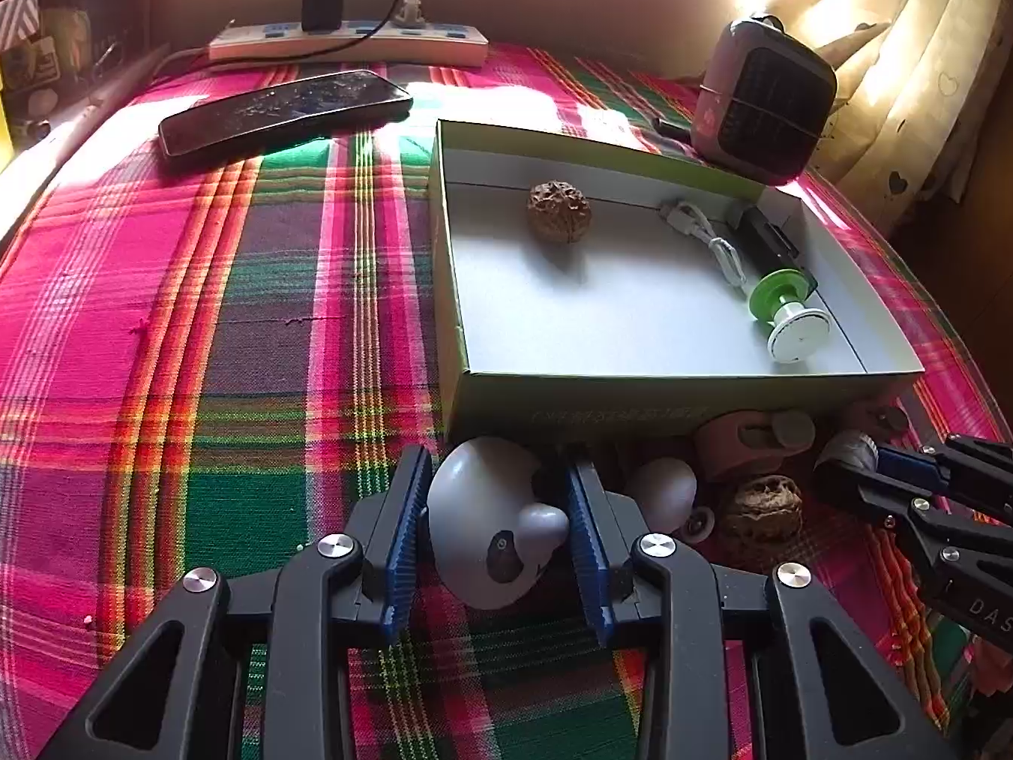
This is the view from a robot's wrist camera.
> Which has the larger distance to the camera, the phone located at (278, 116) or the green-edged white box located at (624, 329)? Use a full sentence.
Between the phone located at (278, 116) and the green-edged white box located at (624, 329), the more distant from the lens is the phone.
